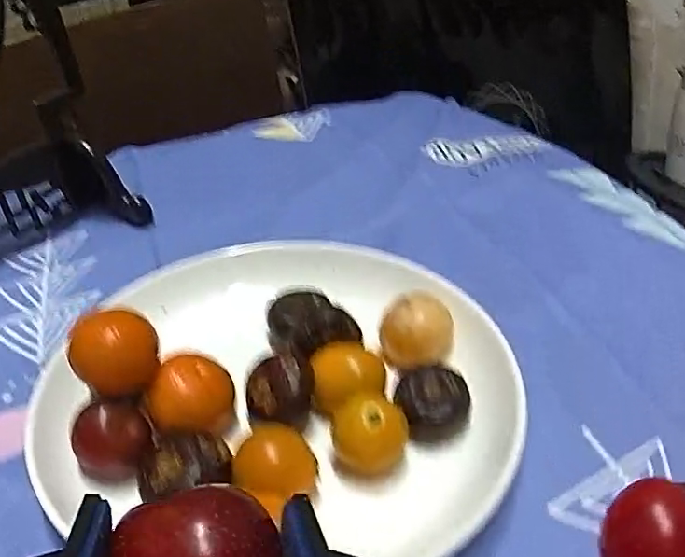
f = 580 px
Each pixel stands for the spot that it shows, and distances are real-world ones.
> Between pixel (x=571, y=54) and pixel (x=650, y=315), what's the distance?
124.4cm
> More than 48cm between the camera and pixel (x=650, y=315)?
no
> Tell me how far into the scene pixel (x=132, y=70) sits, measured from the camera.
110.9cm
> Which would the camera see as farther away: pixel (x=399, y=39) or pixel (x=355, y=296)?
pixel (x=399, y=39)
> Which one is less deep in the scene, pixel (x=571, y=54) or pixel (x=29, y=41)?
pixel (x=29, y=41)
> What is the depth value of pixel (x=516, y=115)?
135.1cm
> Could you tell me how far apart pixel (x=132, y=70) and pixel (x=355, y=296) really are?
97.1cm
